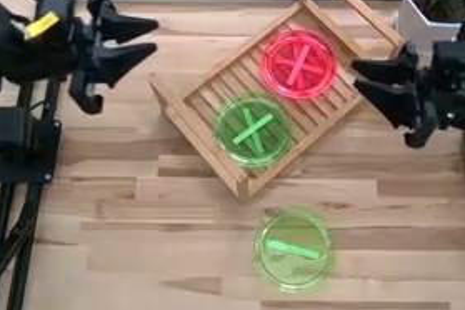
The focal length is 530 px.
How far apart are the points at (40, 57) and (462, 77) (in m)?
0.53
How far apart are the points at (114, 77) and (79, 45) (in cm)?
5.8
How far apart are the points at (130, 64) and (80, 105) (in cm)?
8.2
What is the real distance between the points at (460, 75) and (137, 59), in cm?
40.3
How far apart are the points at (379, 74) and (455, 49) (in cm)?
10.9
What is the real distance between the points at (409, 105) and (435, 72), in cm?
6.9
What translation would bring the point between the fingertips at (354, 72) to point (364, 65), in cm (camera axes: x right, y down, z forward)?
1.7, -0.9, 1.8
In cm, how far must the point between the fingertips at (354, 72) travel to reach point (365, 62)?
2.8
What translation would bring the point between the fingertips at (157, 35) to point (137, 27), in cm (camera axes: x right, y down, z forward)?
-2.9, -1.2, 1.5
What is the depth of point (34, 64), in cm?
67.5
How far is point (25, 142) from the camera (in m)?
0.92
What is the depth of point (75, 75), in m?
0.62
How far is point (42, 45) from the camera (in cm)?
67.3
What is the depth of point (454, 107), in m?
0.70
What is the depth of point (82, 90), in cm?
61.2
